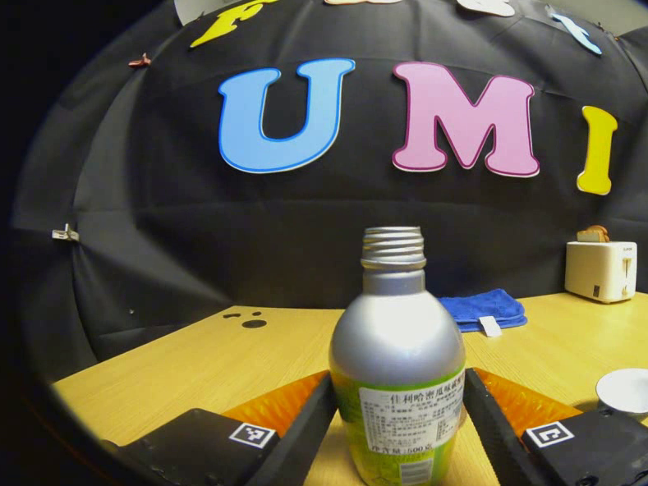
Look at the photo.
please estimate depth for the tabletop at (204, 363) roughly 32.4 cm
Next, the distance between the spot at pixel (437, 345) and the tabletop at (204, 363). roughly 36.2 cm
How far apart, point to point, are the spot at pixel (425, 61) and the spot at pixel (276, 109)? roughly 35.6 cm
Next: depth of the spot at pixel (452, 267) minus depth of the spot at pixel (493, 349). roughly 22.3 cm
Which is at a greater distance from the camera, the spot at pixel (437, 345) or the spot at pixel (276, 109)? the spot at pixel (276, 109)
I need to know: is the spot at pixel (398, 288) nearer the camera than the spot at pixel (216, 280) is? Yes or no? yes
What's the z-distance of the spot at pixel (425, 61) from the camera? roughly 43.3 cm
